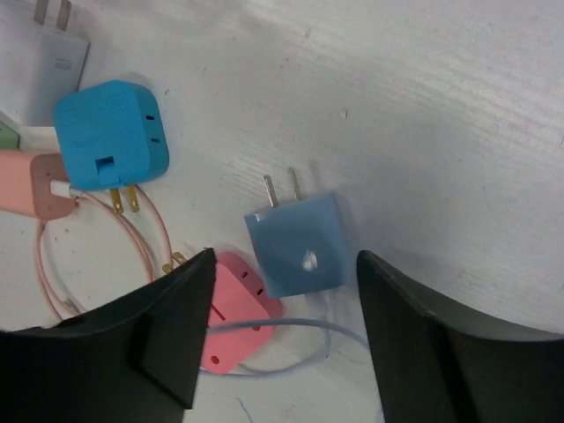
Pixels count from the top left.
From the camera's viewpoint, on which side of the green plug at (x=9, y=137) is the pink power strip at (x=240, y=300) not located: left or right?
left
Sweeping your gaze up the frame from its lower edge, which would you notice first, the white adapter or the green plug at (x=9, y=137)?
the green plug
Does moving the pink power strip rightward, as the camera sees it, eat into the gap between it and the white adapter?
no
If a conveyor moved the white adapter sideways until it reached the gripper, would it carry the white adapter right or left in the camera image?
right
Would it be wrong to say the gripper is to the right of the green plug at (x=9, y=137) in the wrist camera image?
no
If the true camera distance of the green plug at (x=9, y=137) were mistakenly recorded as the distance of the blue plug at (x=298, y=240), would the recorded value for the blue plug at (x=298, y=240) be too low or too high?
too high
